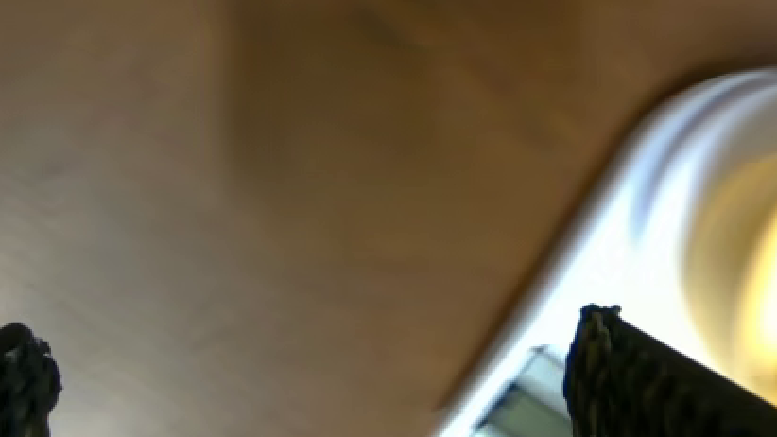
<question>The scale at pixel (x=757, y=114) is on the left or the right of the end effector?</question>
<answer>Right for the scale at pixel (x=757, y=114).</answer>
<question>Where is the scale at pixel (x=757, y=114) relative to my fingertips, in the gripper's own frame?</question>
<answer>Move 17.2 cm to the right, 2.1 cm down and 14.4 cm forward.</answer>
